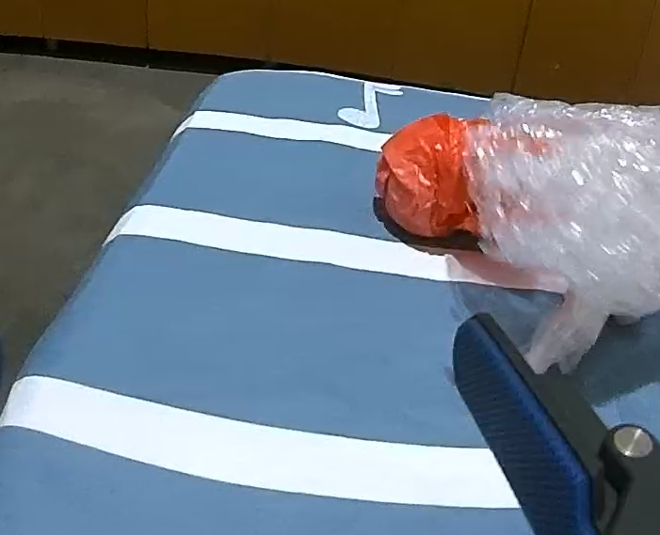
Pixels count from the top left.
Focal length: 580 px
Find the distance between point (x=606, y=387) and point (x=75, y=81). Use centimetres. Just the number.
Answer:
168.7
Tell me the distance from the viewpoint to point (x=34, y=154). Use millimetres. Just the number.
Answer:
1222
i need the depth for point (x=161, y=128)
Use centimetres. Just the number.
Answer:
138.6
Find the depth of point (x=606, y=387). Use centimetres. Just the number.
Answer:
25.2
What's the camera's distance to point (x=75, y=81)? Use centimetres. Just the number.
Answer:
154.7
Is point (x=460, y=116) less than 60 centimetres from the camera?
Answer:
Yes.
